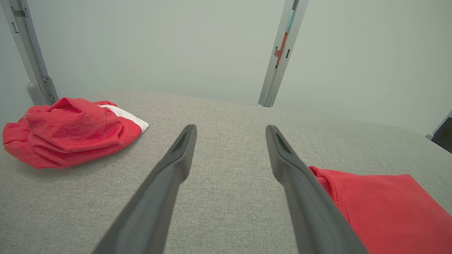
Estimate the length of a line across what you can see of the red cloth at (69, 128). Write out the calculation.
Physical span ≈ 8.8 cm
Edges: (61, 98), (80, 163)
Span in pixels = √((80 − 61)² + (163 − 98)²) = 68 px
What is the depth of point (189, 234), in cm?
18.5
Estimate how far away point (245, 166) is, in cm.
27.3
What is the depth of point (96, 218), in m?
0.18
